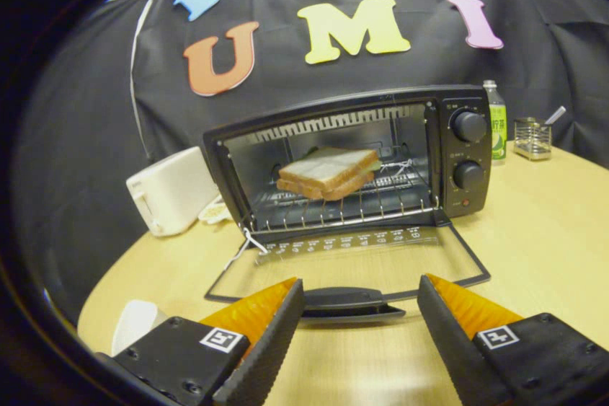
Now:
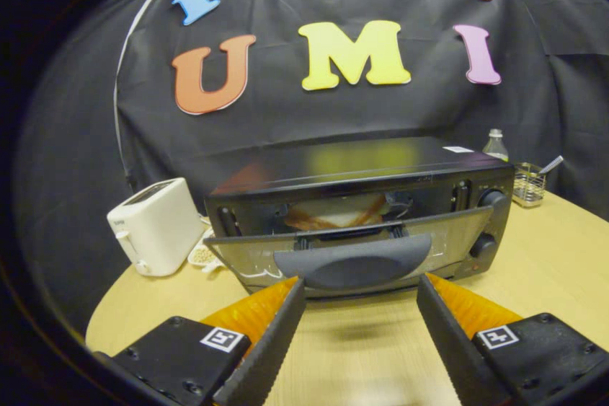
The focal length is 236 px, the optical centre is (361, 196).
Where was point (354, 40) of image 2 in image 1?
[351, 16]
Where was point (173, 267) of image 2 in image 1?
[184, 224]
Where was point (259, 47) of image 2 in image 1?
[263, 32]
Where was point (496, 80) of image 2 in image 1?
[498, 44]
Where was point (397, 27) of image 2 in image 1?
[392, 2]
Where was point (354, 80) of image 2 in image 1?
[354, 51]
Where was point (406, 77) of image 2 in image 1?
[405, 45]
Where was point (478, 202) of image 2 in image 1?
[449, 122]
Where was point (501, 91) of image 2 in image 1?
[505, 56]
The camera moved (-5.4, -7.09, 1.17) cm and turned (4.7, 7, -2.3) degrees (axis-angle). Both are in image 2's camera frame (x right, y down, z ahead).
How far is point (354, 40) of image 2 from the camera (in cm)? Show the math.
In image 1: (351, 16)
Lens distortion: too large to triangulate
Depth by eye ≈ 60.8 cm
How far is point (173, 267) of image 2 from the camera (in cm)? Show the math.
In image 1: (184, 224)
Lens distortion: too large to triangulate
Depth by eye ≈ 30.7 cm
